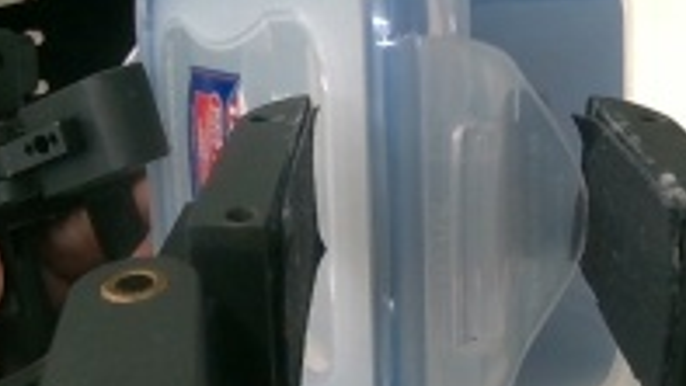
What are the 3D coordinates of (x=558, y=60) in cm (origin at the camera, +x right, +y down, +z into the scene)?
(3.4, -2.1, 11.6)

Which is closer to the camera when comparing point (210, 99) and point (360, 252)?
point (360, 252)

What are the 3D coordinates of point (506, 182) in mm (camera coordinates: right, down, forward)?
(21, -1, 98)

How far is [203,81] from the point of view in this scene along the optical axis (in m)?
0.17

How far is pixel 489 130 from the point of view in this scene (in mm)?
95

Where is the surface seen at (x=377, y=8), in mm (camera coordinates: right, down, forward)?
(4, -22, 90)

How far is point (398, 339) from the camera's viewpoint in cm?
9.8

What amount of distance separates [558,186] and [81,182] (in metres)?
0.12

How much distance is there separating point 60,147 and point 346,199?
0.10 metres

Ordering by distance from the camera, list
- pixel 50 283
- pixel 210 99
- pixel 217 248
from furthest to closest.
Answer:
pixel 50 283
pixel 210 99
pixel 217 248

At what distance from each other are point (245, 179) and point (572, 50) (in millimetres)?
63

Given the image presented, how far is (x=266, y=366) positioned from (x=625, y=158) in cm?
4.8

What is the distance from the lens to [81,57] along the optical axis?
1065mm

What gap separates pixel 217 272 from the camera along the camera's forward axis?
0.08 meters

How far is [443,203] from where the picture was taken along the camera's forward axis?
3.72 inches

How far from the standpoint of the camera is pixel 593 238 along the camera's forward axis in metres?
0.10

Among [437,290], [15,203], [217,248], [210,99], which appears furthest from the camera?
[15,203]

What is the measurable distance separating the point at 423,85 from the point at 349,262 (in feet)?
0.09

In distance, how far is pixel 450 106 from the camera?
0.09 metres

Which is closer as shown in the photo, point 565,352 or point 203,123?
point 565,352

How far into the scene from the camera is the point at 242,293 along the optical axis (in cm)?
7.6
